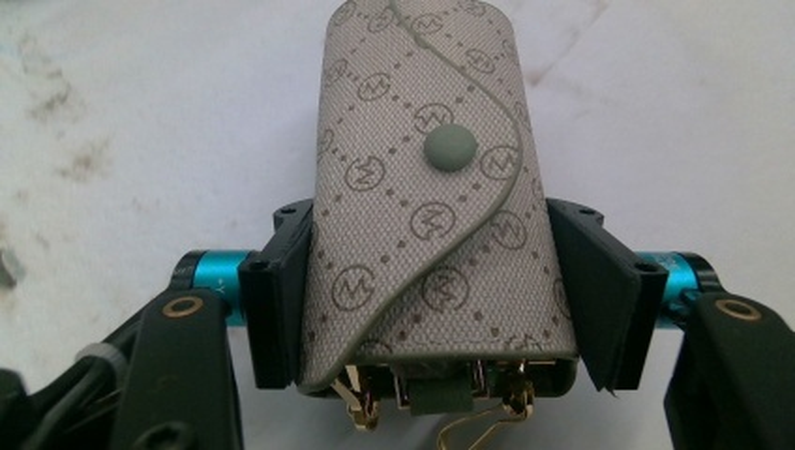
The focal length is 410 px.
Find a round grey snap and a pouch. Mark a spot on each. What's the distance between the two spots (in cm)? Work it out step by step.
Round grey snap: at (450, 149), depth ~ 7.8 cm
Pouch: at (426, 216), depth ~ 7.7 cm
Gap across the image ~ 1.4 cm
Depth gap = 7.8 - 7.7 = 0.1 cm
Total distance = sqrt(gap across the image**2 + depth gap**2) = sqrt(1.4**2 + 0.1**2) = 1.4 cm
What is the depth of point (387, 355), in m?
0.07
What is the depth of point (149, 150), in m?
0.15
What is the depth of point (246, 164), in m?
0.14
